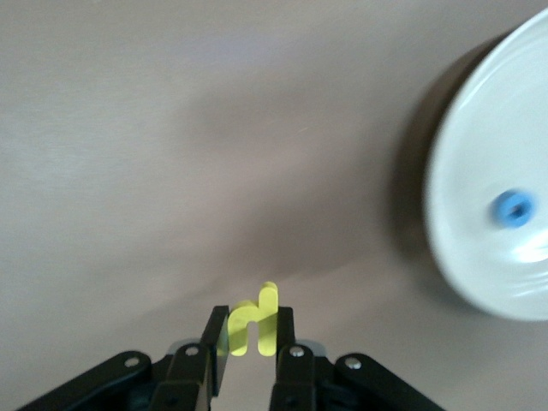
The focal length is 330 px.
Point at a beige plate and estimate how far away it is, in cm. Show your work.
Pixel: (479, 197)
Opposite edges: (485, 57), (485, 311)
Span in the image = 311 - 57 = 254 px
Physical span ≈ 15.6 cm
Depth = focal length * physical span / span in the image = 330 * 15.6 / 254 = 20.3 cm
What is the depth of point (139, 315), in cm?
21.1
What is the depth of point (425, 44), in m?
0.188
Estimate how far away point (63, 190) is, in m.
0.185
